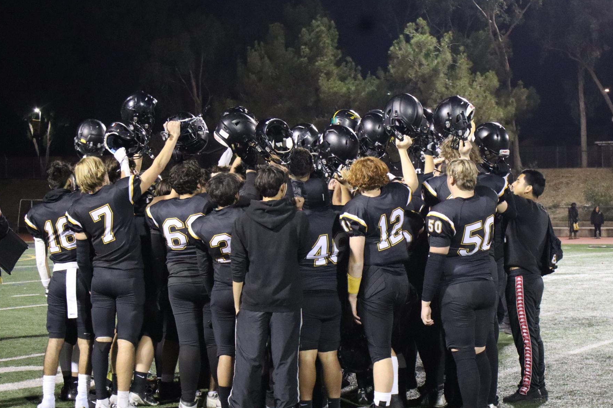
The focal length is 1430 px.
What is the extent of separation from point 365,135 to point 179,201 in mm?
3885

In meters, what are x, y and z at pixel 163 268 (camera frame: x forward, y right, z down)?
(12.10, -1.21, 0.54)

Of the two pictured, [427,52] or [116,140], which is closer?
[116,140]

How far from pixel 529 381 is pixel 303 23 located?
6675 centimetres

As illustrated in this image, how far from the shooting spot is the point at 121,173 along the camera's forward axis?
1203 centimetres

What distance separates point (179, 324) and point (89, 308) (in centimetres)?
105

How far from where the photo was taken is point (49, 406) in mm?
11573

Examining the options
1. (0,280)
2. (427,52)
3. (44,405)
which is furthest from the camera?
(427,52)

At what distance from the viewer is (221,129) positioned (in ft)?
44.2

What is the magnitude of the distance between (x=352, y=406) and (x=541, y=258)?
2.19 m

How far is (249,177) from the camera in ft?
36.1

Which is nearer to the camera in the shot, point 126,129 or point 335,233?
point 335,233

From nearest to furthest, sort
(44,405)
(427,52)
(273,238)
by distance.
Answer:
1. (273,238)
2. (44,405)
3. (427,52)

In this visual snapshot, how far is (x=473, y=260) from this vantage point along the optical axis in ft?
33.9

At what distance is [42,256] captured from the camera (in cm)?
1586

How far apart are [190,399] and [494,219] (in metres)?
2.76

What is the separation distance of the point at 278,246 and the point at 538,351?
11.9 feet

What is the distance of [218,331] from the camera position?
35.2ft

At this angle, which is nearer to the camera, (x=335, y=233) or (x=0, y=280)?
(x=335, y=233)

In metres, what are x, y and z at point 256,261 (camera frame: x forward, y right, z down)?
(9.59, -0.33, 0.38)

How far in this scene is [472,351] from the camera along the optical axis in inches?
403

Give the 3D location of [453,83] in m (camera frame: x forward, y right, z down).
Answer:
(73.12, 7.49, -6.17)

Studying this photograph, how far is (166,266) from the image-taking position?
1212cm
